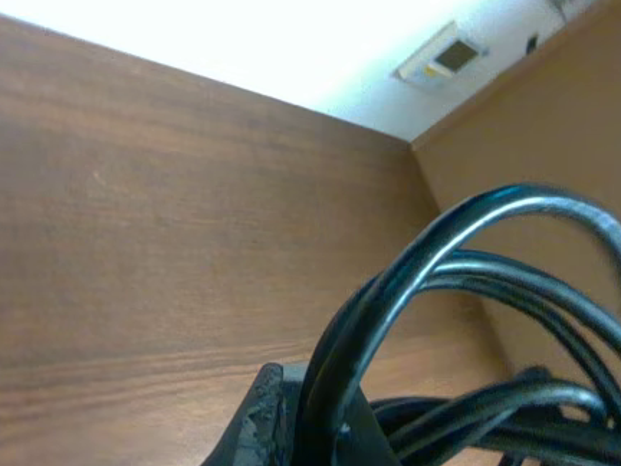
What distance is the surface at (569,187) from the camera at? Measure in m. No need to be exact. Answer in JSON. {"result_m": 0.82}
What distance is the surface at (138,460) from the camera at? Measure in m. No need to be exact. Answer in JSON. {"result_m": 0.38}
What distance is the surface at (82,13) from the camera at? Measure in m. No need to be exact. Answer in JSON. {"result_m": 0.52}
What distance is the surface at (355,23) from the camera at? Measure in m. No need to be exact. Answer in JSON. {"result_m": 0.67}
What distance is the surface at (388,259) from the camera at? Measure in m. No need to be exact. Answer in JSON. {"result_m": 0.76}
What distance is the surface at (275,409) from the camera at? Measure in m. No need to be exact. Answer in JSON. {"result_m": 0.08}
